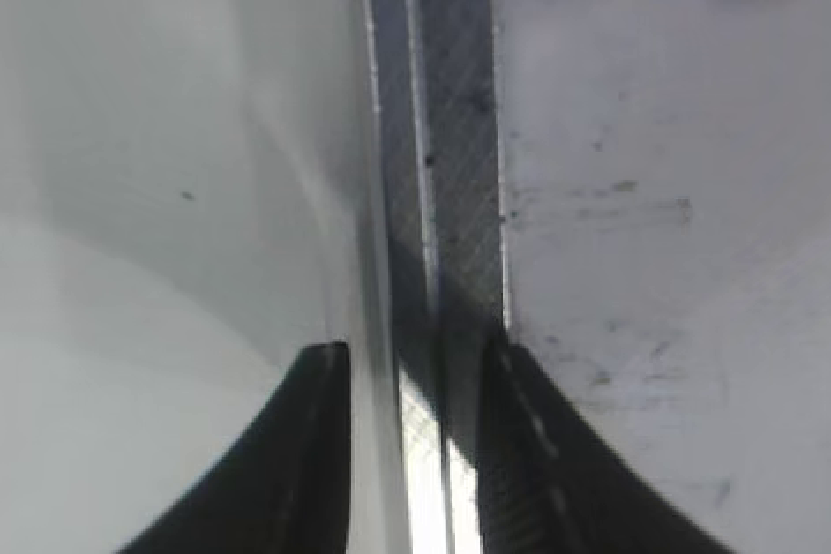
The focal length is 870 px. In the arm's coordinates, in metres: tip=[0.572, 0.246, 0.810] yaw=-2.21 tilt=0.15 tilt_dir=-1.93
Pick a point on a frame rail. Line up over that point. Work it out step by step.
Frame rail: at (452, 136)
Going straight down, the gripper lands at: (409, 386)
Gap right in the picture ≈ 0.005 m
Gap up in the picture ≈ 0.036 m
Picture right, in the arm's axes = (cos(yaw), sin(yaw)) = (cos(-2.21), sin(-2.21)) = (-0.597, -0.803)
Picture up, in the arm's axes = (-sin(yaw), cos(yaw)) = (0.803, -0.597)
Move = gap right × picture right + gap up × picture up = 0.005 × (-0.597, -0.803) + 0.036 × (0.803, -0.597) = (0.026, -0.026) m
Target = tip + move = (0.572, 0.246) + (0.026, -0.026) = (0.598, 0.220) m
Length of the move = √(0.026² + (-0.026)²) = 0.037 m
Lined up already (within 0.02 m)? 0.037 ≥ 0.02, so no
